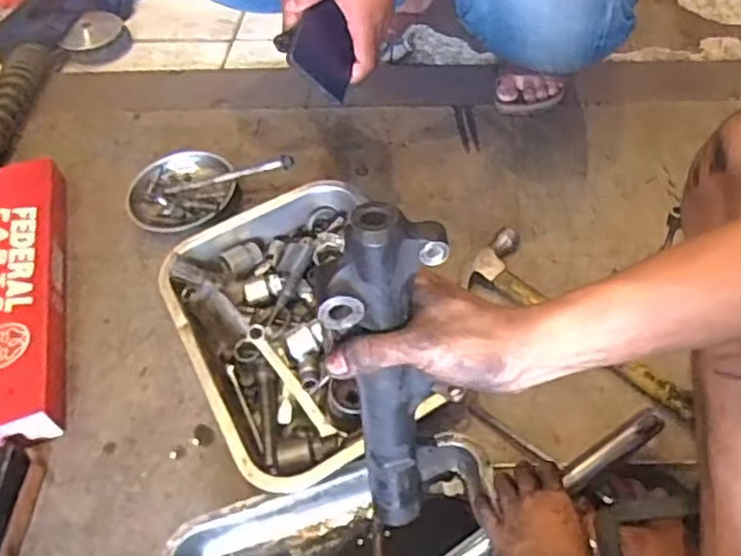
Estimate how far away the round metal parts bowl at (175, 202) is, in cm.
95.1
